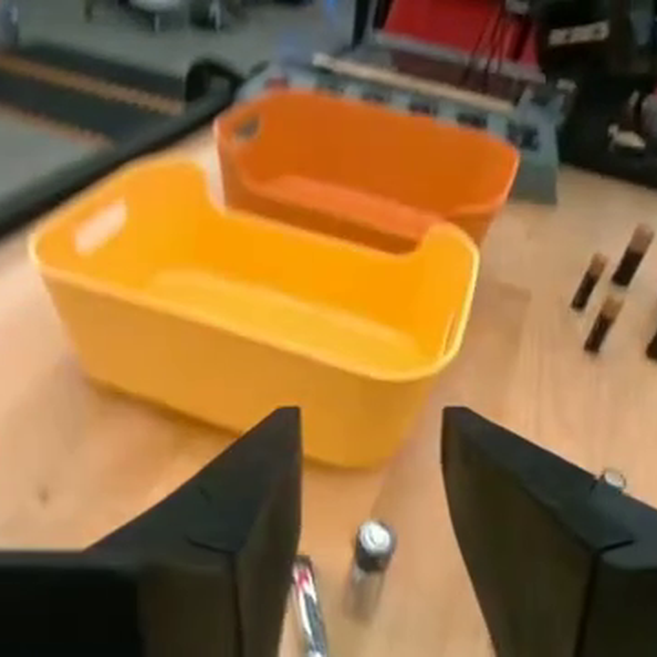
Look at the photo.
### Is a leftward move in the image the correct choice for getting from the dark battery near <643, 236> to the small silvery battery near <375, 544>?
yes

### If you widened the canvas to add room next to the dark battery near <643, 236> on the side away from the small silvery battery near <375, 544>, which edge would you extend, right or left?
right

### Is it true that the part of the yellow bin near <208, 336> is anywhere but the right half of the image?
yes

